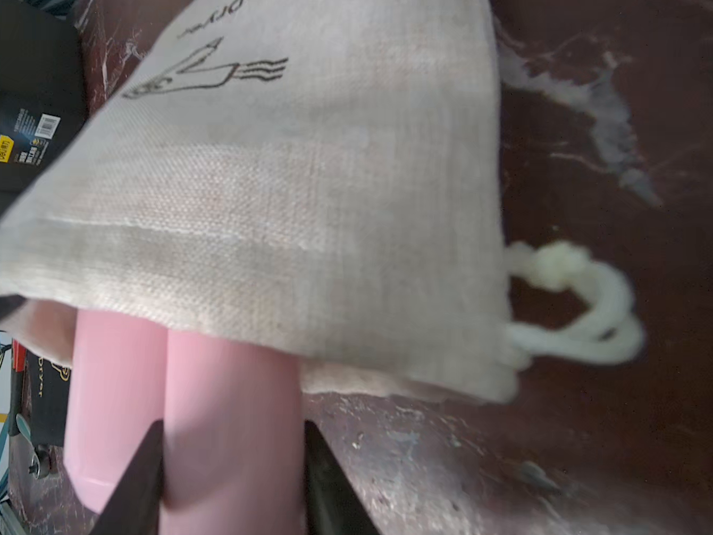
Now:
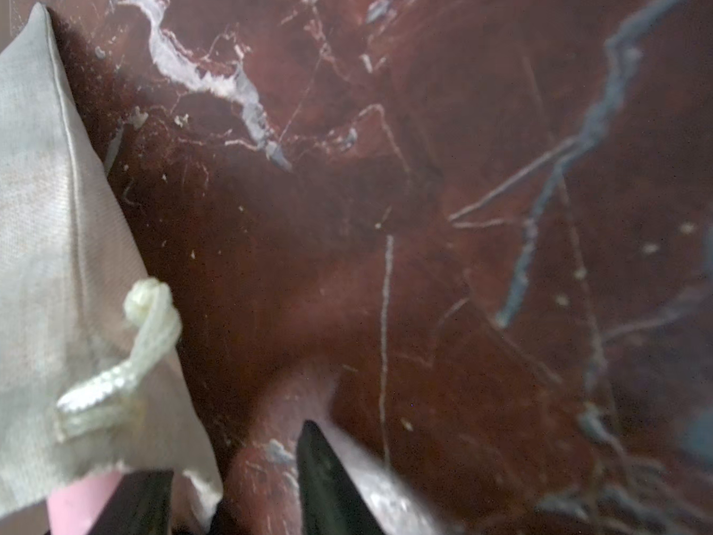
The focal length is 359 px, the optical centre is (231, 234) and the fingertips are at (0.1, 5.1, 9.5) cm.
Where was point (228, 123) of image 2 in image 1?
[563, 134]
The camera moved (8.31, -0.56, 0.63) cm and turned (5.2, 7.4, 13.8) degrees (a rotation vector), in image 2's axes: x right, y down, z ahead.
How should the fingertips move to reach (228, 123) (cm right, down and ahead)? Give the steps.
Same point in image 1: (563, 134)
Lens distortion: small
Without the rotation = (563, 134) rotated by (-5.2, -7.4, -13.8) degrees = (454, 114)
Shift in x = 454 − 228 = 226 px
Pixels from centre = 454 − 231 = 223 px
Depth = (focal length × move right − pixels from centre × move ahead) ÷ shift = (359 × 8.31 − 223 × 0.63) ÷ 226 = (2983.29 − 140.49) ÷ 226 = 2842.8 ÷ 226 = 12.6 cm
Right of the camera ≈ -0.1 cm
Down from the camera ≈ -3.6 cm
From the fingertips = (right, down, depth) − fingertips = (-0.1, -3.6, 12.6) − (0.1, 5.1, 9.5) = (-0.2, -8.7, 3.1) cm
Between the fingers? no
